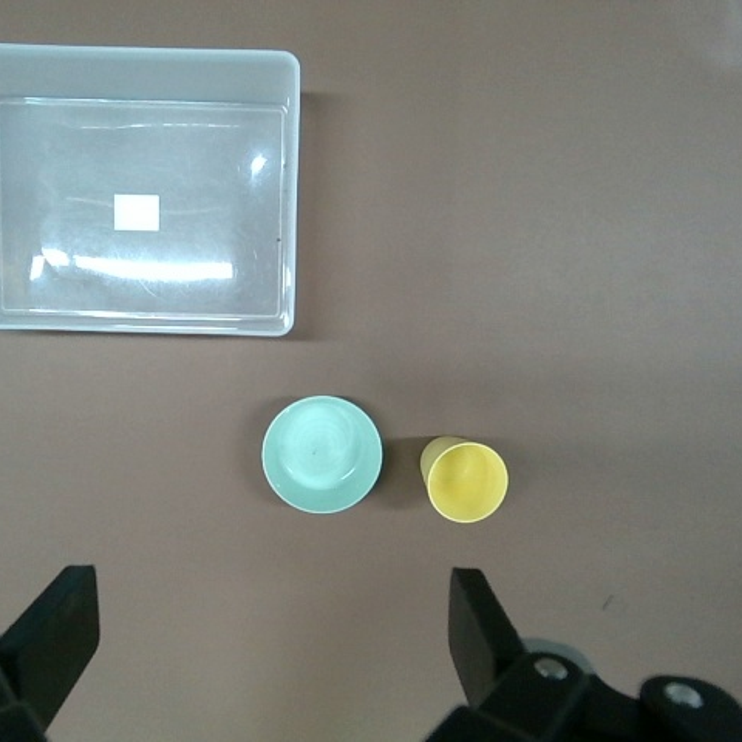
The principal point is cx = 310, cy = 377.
<question>In the camera's frame, with x right, y down, z forward, what is the (x, y, z) position of the cup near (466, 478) in millimeters?</question>
<answer>163, 106, 629</answer>
<question>Could you estimate the x, y, z coordinates of the white sticker relative to the camera? I'd like them in millimeters, and the axes are x right, y down, z forward.</question>
<answer>-178, -169, 611</answer>
